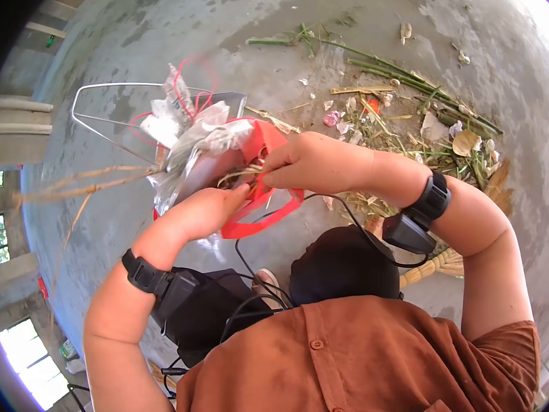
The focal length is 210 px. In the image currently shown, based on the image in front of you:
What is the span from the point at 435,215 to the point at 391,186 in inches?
2.48

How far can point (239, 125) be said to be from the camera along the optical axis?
0.299m

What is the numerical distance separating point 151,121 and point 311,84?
22.55 inches

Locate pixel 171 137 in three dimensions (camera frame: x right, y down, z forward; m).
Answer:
(-0.157, -0.102, 0.279)

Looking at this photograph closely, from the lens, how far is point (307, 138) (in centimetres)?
21.7

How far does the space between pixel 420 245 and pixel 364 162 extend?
115 mm

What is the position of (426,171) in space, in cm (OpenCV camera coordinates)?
(16.2, -3.7, 18.2)

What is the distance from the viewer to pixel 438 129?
1.730 ft

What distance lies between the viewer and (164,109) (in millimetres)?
298

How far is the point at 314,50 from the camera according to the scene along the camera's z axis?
596 millimetres

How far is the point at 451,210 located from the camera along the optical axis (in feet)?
0.553

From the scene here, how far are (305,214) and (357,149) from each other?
50.6cm

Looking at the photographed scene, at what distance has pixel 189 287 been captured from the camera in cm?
23.0

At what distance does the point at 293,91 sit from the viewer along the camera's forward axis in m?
0.648

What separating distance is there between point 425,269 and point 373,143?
1.545 feet

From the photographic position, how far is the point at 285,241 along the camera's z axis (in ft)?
2.395

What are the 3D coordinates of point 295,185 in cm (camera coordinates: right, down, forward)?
(2.3, -2.2, 22.8)

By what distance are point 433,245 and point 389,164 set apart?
11.2 centimetres
